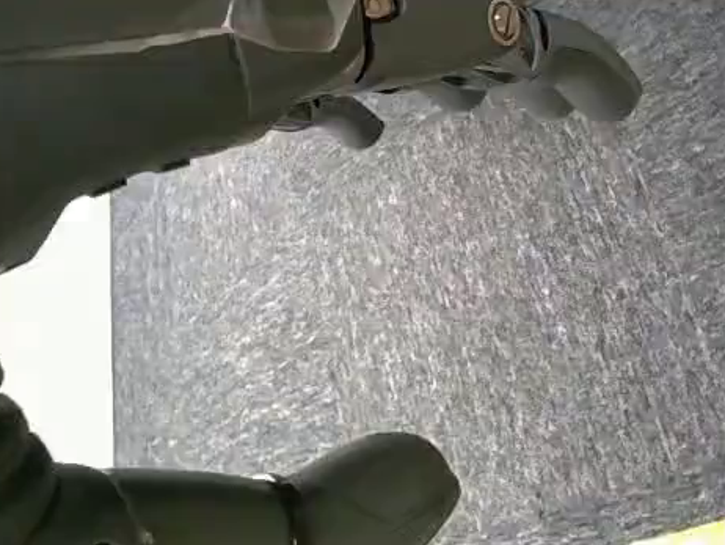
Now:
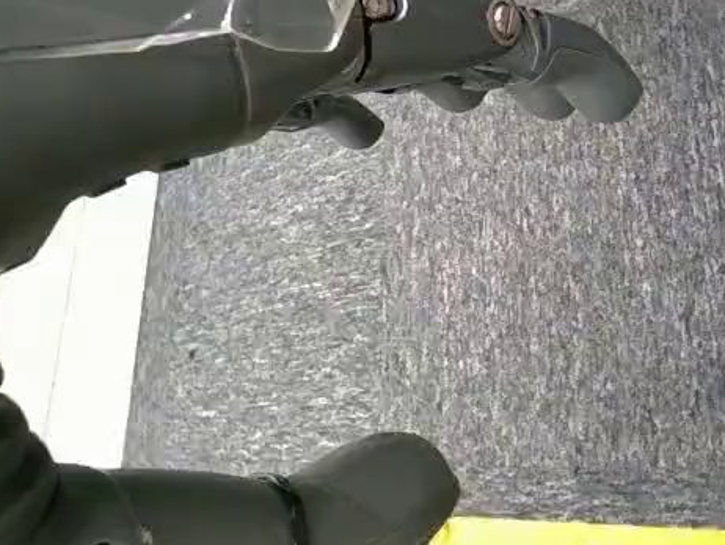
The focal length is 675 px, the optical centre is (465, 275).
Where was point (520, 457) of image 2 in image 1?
[489, 517]
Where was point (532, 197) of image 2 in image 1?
[448, 276]
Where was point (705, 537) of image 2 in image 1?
[665, 543]
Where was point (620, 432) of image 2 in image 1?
[570, 467]
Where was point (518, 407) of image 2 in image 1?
[477, 470]
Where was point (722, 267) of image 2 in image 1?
[619, 294]
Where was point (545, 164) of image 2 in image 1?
[452, 244]
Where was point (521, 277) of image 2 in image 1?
[454, 349]
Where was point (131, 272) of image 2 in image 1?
[100, 440]
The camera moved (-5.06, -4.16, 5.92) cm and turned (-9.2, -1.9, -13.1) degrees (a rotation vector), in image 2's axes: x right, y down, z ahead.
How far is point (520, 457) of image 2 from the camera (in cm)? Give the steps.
Match in image 1: (489, 517)
Lens distortion: small
Corrected for the turn = (489, 517) rotated by (9.2, 1.9, 13.1) degrees = (469, 403)
Shift in y = 403 - 457 = -54 px
Pixels from centre = 403 - 275 = 128 px
Depth = (focal length * move down - pixels from centre * move ahead) / shift = (675 * (-4.16) - 128 * 5.92) / (-54) = (-2808 - 757.76) / (-54) = -3565.76 / (-54) = 66.0 cm
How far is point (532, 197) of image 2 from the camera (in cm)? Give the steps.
Match in image 1: (448, 276)
Lens distortion: small
Corrected for the turn = (448, 276) rotated by (9.2, 1.9, 13.1) degrees = (483, 166)
Shift in x = 483 - 532 = -49 px
Pixels from centre = 483 - 465 = 18 px
Depth = (focal length * move right - pixels from centre * move ahead) / shift = (675 * (-5.06) - 18 * 5.92) / (-49) = (-3415.5 - 106.56) / (-49) = -3522.06 / (-49) = 71.9 cm
